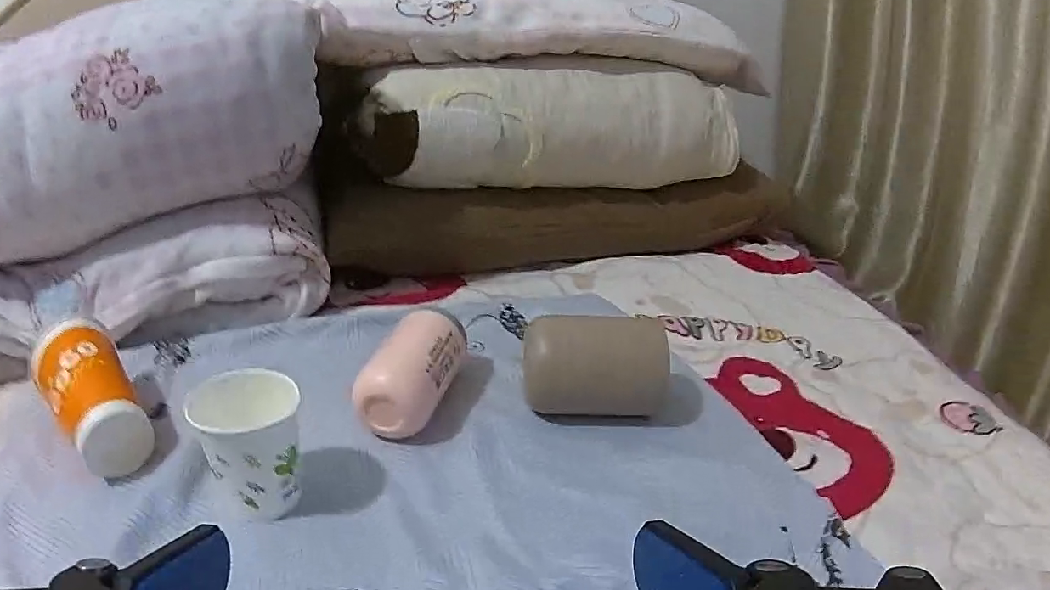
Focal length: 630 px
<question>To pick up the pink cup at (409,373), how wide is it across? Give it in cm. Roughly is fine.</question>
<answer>6</answer>
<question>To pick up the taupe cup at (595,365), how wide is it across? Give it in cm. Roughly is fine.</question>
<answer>8</answer>
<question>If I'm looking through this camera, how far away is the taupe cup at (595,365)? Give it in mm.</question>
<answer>450</answer>
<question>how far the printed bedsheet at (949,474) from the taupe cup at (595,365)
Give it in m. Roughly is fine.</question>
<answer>0.37</answer>
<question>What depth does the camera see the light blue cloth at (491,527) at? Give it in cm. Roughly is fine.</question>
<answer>39</answer>
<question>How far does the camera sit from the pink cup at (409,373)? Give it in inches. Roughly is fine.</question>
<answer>18</answer>
